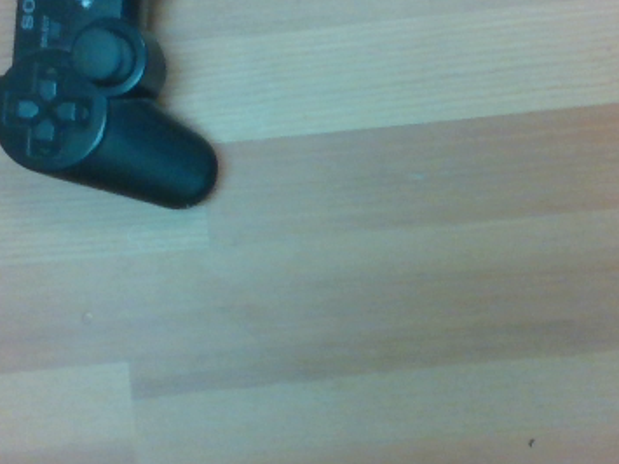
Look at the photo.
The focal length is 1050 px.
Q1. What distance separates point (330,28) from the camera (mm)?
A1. 468

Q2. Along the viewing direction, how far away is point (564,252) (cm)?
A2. 46.6

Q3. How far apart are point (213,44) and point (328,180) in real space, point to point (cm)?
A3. 8.0

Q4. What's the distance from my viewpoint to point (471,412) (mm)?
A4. 467

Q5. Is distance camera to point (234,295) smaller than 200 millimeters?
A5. nope

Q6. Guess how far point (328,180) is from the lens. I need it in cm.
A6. 46.8

